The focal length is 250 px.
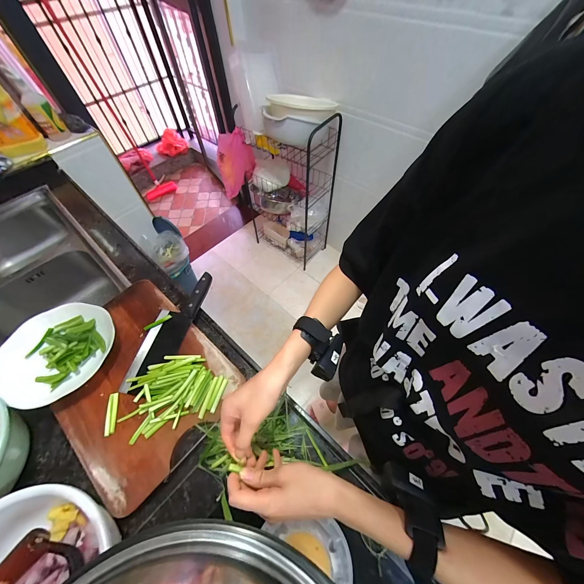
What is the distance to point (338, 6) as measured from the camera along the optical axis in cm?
100.7

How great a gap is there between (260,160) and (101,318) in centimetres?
117.9

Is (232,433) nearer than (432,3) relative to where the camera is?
Yes

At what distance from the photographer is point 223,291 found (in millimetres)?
1566

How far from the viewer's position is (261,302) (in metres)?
1.50

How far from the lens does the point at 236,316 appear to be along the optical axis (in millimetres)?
1493

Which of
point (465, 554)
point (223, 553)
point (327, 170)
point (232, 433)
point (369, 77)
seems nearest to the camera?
point (465, 554)

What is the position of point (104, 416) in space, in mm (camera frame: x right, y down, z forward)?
(-344, 228, 452)

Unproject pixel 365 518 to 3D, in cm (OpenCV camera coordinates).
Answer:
(7.5, 23.3, 25.3)

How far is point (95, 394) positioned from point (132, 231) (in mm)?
1064

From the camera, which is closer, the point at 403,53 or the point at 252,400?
the point at 252,400

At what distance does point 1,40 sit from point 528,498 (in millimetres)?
2159

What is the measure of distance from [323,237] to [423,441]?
1.47 m

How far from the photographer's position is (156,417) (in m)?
0.44

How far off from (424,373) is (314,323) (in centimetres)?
14.6

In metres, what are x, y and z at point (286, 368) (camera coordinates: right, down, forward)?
(-0.007, 0.098, 0.315)

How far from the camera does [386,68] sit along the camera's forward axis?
926 mm

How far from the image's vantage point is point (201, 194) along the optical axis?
7.228ft

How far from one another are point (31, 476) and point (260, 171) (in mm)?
1385

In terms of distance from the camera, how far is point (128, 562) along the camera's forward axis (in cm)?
24.8

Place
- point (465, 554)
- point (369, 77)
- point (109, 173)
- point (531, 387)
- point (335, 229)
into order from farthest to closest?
1. point (335, 229)
2. point (109, 173)
3. point (369, 77)
4. point (465, 554)
5. point (531, 387)

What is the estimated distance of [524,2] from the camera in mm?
637

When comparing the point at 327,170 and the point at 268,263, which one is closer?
the point at 327,170
